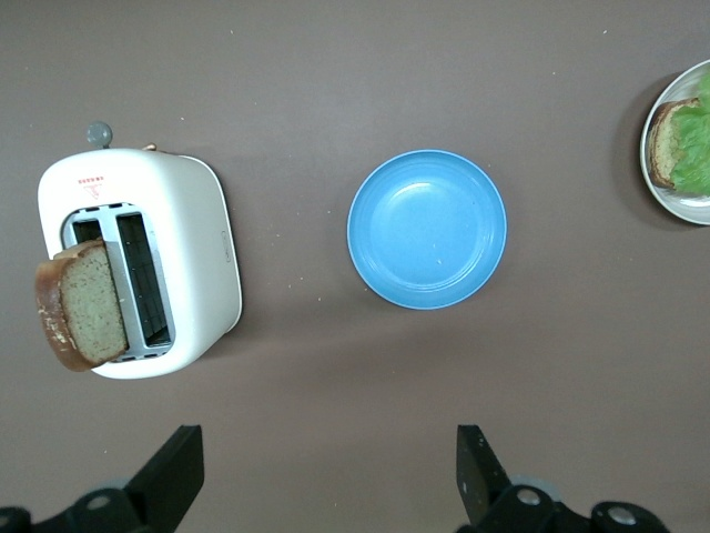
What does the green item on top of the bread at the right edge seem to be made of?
Leafy lettuce
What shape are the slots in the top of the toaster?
The slots are long, narrow rectangles.
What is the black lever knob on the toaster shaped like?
The knob on the toaster is grey rather than black, and it is rounded.
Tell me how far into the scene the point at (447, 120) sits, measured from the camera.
That's 536 millimetres.
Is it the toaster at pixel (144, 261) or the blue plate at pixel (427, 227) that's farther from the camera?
I think the blue plate.
